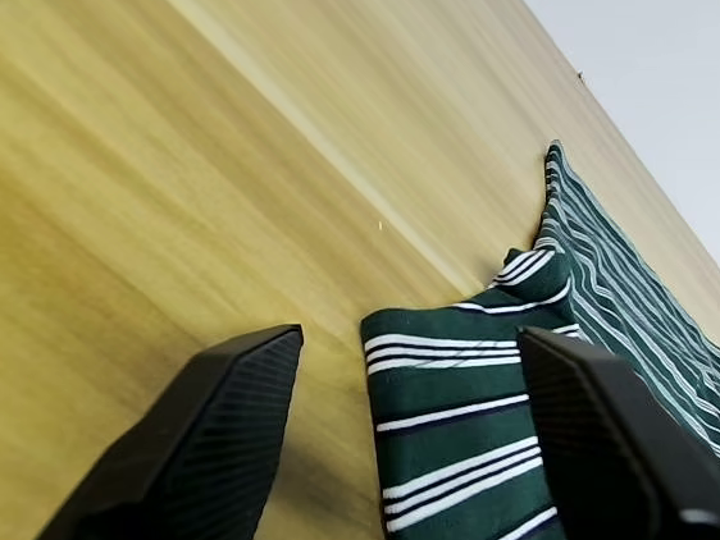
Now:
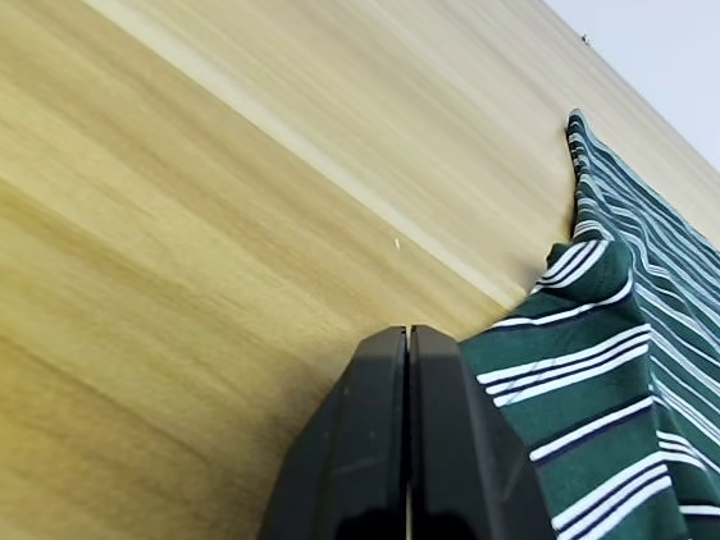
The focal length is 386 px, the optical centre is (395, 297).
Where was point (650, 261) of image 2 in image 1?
[598, 282]
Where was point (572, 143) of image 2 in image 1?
[548, 170]
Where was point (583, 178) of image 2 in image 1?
[552, 201]
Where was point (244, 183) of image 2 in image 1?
[260, 153]
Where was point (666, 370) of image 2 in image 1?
hidden
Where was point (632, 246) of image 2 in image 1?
[583, 266]
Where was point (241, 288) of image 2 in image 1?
[250, 236]
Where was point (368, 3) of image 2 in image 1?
[383, 14]
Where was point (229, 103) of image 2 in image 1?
[255, 84]
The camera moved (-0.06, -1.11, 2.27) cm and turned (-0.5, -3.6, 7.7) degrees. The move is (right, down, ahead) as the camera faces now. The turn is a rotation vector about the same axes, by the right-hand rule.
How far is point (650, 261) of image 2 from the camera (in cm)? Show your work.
In image 1: (598, 282)
Lens distortion: small
Without the rotation = (598, 282) rotated by (0.5, 3.6, -7.7) degrees = (626, 248)
Shift in x = 626 - 650 = -24 px
Pixels from centre = 626 - 395 = 231 px
Depth = (focal length × move right - pixels from centre × move ahead) / shift = (386 × (-0.06) - 231 × 2.27) / (-24) = (-23.16 - 524.37) / (-24) = -547.53 / (-24) = 22.8 cm
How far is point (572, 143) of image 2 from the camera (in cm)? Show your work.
In image 1: (548, 170)
Lens distortion: small
Without the rotation = (548, 170) rotated by (0.5, 3.6, -7.7) degrees = (558, 141)
Shift in x = 558 - 572 = -14 px
Pixels from centre = 558 - 395 = 163 px
Depth = (focal length × move right - pixels from centre × move ahead) / shift = (386 × (-0.06) - 163 × 2.27) / (-14) = (-23.16 - 370.01) / (-14) = -393.17 / (-14) = 28.1 cm
